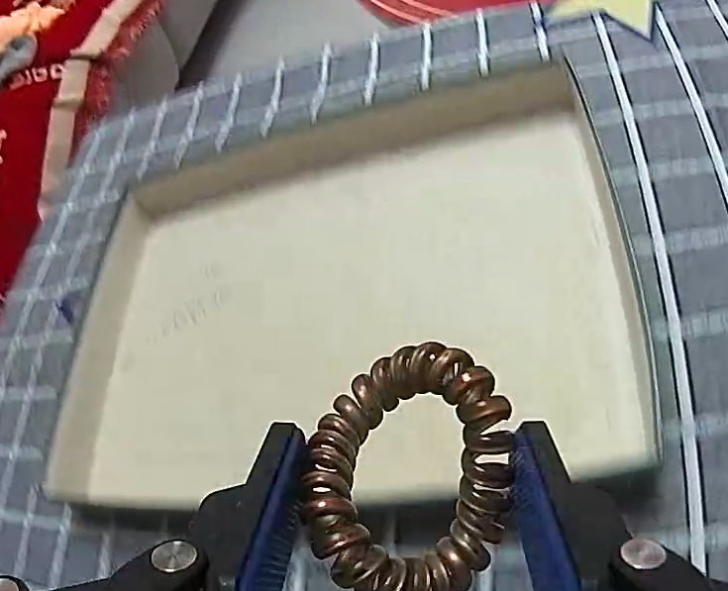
closer to camera (the point at column 111, row 252 vs the point at column 702, row 117):
The point at column 702, row 117.
the point at column 88, row 223 distance from lens:
450mm.
the point at column 31, row 31 camera range:
1177mm.
distance to the point at column 248, row 25 minus distance to the point at column 116, row 306:
1414mm.
